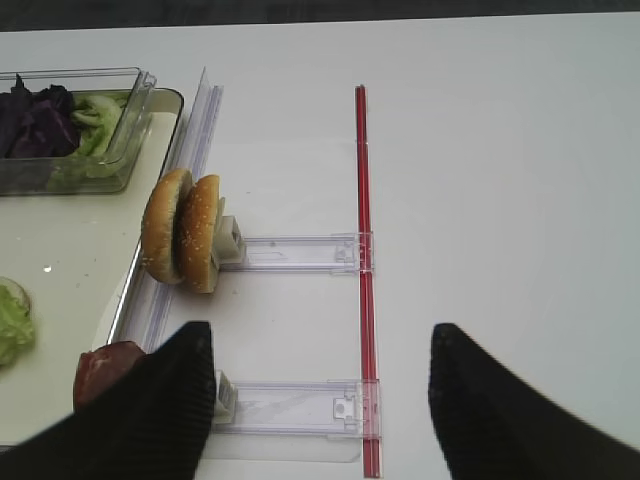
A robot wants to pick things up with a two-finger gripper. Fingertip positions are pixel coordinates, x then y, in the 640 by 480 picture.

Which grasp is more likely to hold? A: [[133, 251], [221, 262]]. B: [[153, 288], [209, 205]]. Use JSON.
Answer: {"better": "A", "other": "finger_hits_object"}

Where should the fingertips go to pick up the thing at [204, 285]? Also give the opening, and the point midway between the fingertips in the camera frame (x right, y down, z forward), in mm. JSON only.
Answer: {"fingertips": [[136, 233], [234, 202]], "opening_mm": 73, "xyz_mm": [-102, -5, 364]}

